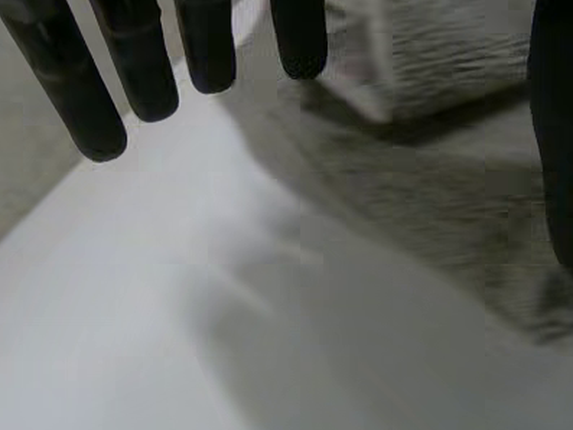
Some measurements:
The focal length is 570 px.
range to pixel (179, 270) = 25.3cm.
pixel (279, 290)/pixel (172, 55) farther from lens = Pixel (172, 55).
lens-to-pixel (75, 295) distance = 30.2cm.
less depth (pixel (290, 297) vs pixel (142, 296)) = Pixel (290, 297).
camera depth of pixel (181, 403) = 18.5cm.
